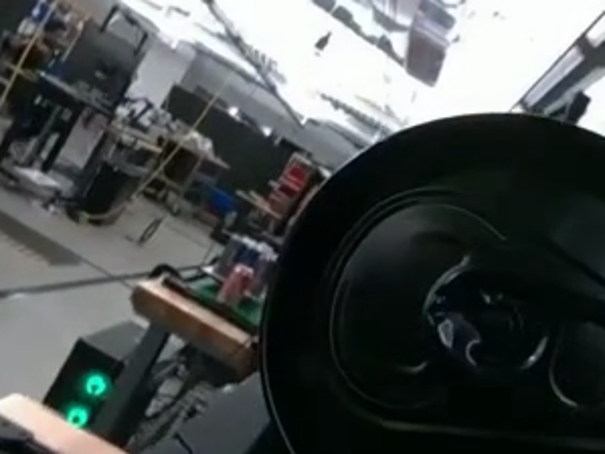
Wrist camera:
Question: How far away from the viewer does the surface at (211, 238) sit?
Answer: Approximately 570.8cm

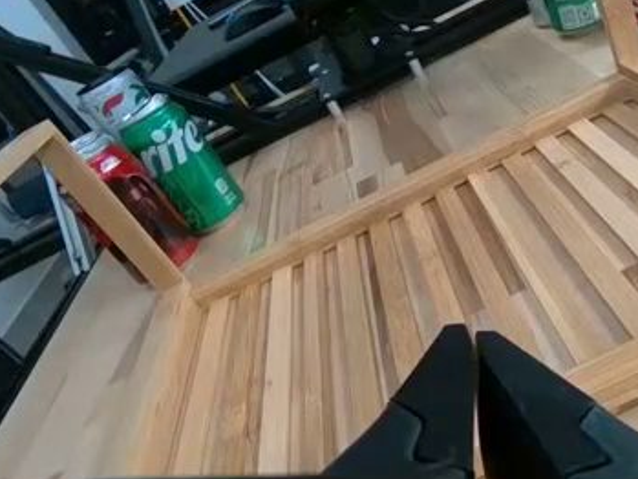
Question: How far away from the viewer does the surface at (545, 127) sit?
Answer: Approximately 41.2cm

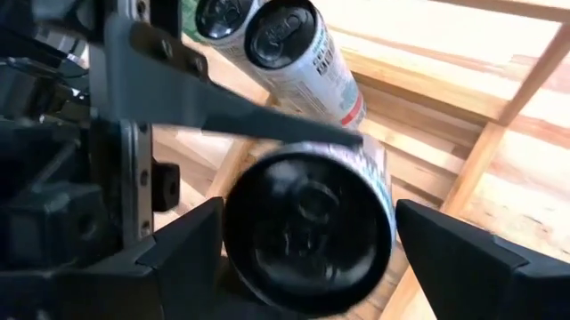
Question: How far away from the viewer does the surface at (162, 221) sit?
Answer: Approximately 40.3cm

